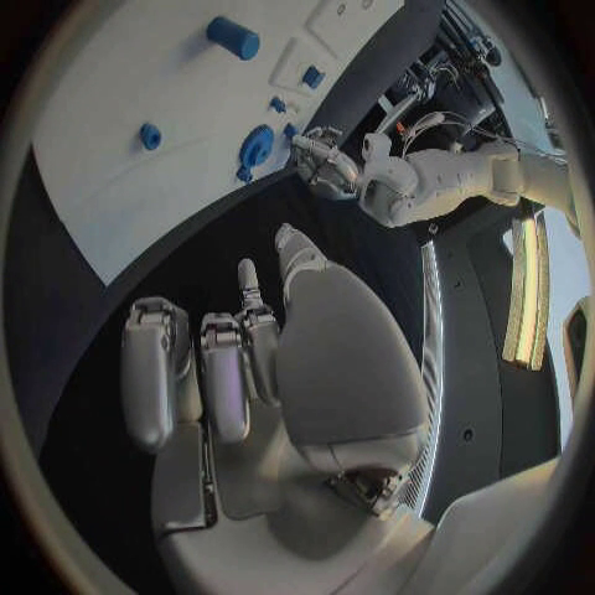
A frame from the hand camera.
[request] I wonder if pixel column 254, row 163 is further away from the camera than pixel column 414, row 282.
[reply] Nope
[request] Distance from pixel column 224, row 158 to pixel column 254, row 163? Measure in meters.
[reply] 0.05 metres
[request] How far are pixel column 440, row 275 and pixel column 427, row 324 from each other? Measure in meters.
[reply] 0.73 metres
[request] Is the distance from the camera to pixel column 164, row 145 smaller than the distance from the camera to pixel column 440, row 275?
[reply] Yep
